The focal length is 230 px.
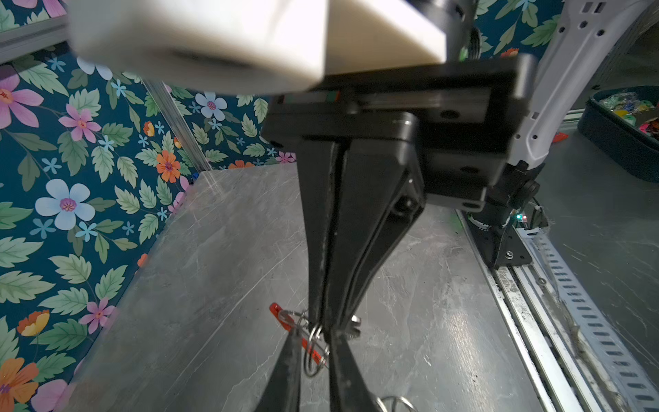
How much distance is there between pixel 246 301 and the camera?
1.445 feet

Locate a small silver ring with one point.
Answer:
(313, 356)

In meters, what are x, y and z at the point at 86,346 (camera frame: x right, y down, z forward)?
(-0.442, 0.250, 0.442)

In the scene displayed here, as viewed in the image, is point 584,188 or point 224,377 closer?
point 224,377

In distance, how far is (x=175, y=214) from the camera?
25.40 inches

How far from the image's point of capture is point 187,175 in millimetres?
747

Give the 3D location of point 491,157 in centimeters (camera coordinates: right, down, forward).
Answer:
(6.3, -1.7, 8.2)

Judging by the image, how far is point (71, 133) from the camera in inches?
17.70

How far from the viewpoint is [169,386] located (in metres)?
0.37

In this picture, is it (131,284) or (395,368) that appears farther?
(131,284)

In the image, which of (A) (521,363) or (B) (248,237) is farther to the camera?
(B) (248,237)

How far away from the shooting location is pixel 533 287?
37.6cm

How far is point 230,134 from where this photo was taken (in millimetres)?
733

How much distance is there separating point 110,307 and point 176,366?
0.769 ft

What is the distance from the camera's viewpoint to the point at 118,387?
0.38 metres

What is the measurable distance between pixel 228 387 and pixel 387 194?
41.2 centimetres

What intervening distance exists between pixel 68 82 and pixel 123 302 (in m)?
0.43

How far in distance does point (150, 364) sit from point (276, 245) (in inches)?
11.31
